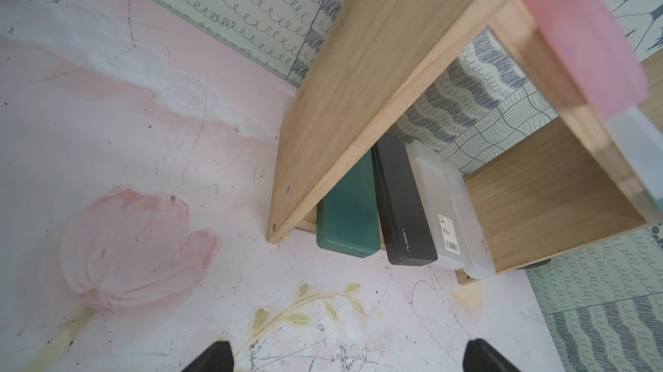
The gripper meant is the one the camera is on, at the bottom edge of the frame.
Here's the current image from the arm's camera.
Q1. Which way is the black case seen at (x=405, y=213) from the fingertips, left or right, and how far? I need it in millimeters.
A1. right by 74 mm

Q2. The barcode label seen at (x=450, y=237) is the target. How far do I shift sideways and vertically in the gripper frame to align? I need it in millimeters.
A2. right by 151 mm, down by 107 mm

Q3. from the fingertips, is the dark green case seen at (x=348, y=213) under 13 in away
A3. yes

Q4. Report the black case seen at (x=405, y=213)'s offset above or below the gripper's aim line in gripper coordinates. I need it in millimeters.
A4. down by 59 mm

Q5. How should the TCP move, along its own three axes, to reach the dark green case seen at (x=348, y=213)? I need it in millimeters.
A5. left by 1 mm, down by 32 mm, forward by 176 mm

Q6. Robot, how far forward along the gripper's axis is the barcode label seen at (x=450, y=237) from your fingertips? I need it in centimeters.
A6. 25.1 cm

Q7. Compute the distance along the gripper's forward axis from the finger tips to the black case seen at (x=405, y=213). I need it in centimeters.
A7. 22.9 cm

